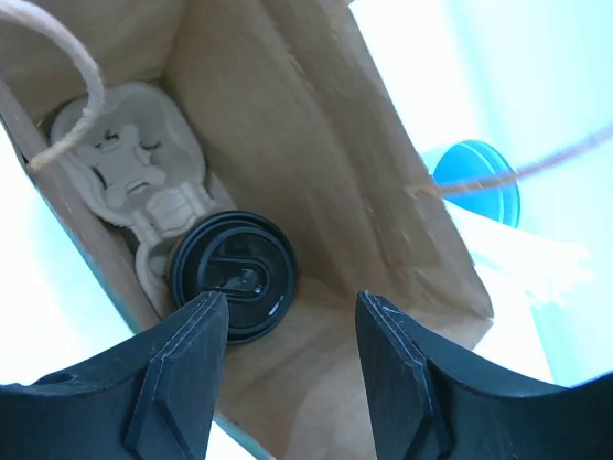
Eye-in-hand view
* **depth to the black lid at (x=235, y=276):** 28 centimetres
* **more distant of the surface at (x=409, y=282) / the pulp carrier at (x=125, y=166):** the pulp carrier at (x=125, y=166)
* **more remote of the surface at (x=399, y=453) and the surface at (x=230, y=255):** the surface at (x=230, y=255)
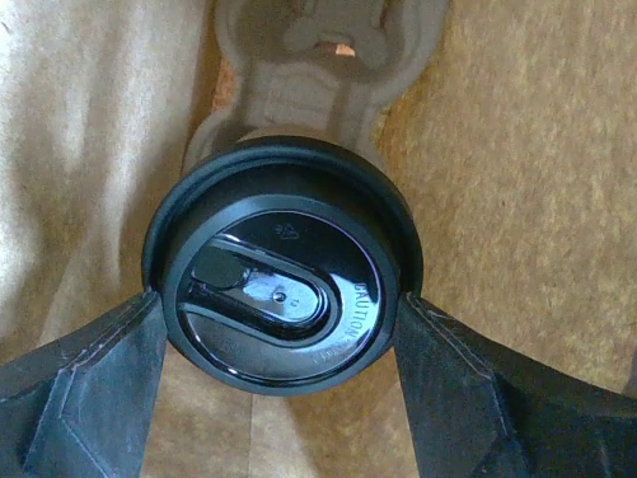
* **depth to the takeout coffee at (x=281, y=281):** 14 centimetres
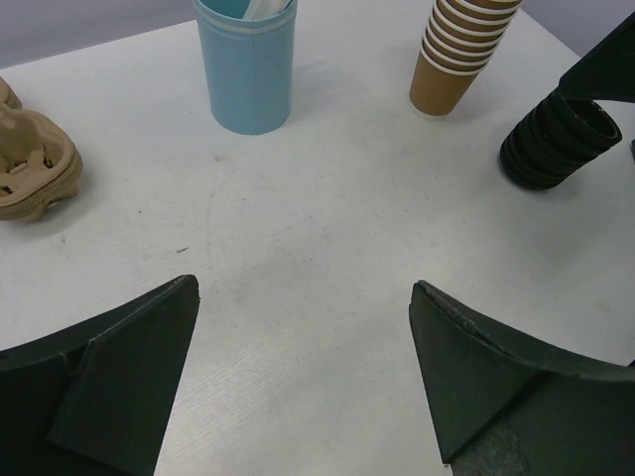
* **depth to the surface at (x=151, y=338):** 11 centimetres
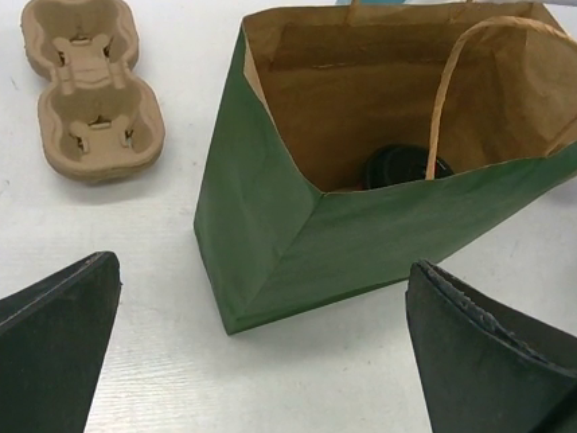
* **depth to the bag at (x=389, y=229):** 32 centimetres
